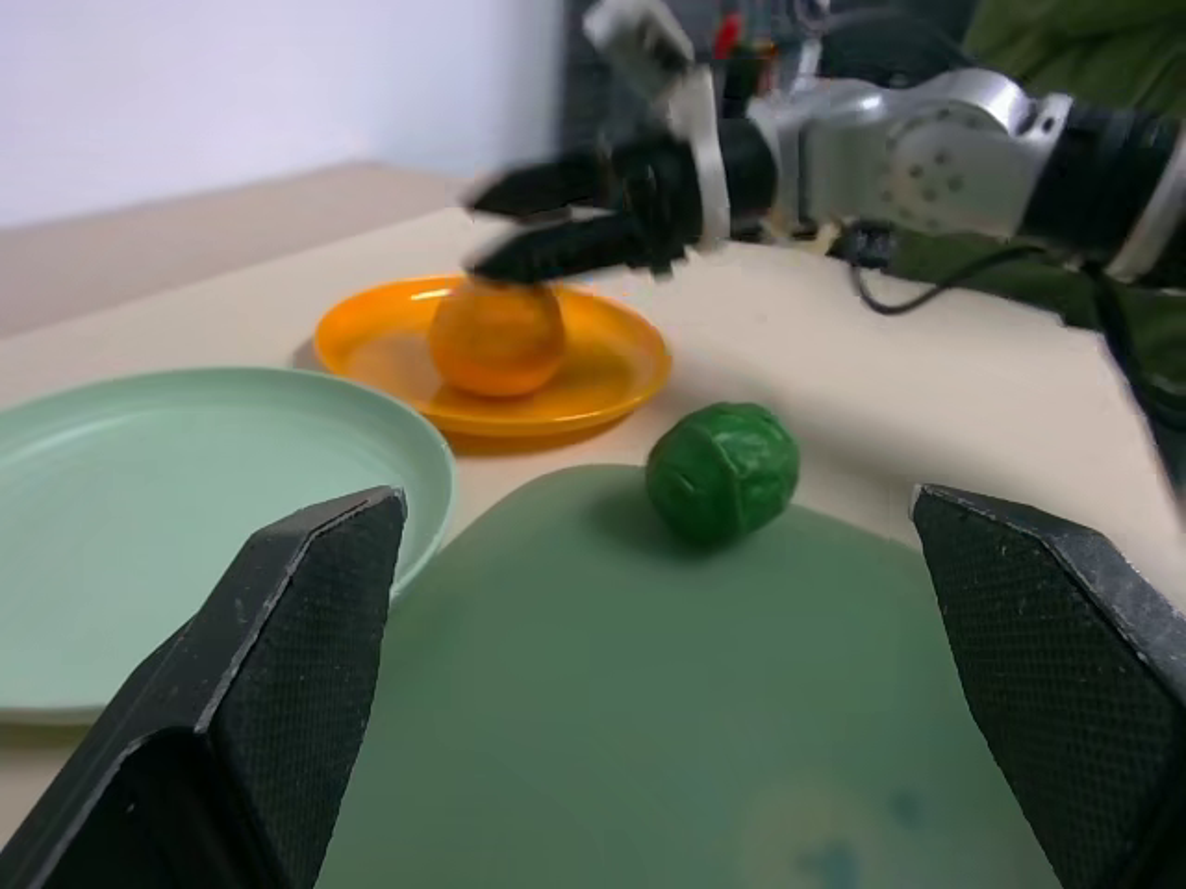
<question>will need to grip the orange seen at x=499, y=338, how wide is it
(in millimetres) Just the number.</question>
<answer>69</answer>
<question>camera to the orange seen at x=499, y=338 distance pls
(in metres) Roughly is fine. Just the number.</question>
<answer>0.36</answer>
